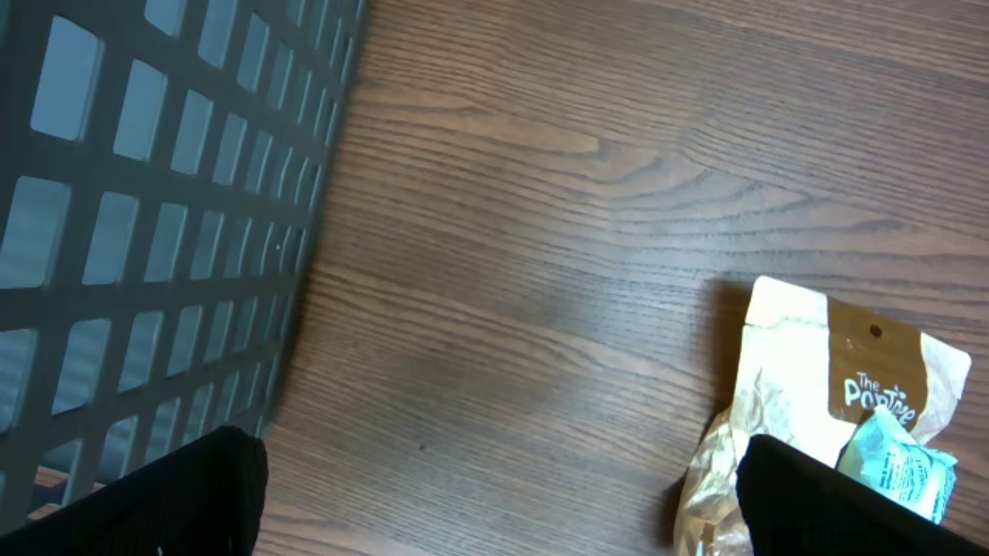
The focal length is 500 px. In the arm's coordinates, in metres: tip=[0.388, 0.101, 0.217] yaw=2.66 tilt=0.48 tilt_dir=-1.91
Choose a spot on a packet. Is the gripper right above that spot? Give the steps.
Packet: at (904, 470)
Spot straight below the gripper: (518, 339)
Gap right in the picture ≈ 0.185 m
Gap up in the picture ≈ -0.052 m
Picture right, in the arm's axes = (cos(yaw), sin(yaw)) = (cos(2.66), sin(2.66)) = (-0.886, 0.463)
Picture up, in the arm's axes = (-sin(yaw), cos(yaw)) = (-0.463, -0.886)
Move = gap right × picture right + gap up × picture up = 0.185 × (-0.886, 0.463) + (-0.052) × (-0.463, -0.886) = (-0.140, 0.132) m
Goal = tip + move = (0.388, 0.101) + (-0.140, 0.132) = (0.248, 0.233) m
Distance to move = √((-0.140)² + 0.132²) = 0.192 m
Lined up (within 0.02 m)? 0.192 ≥ 0.02, so no
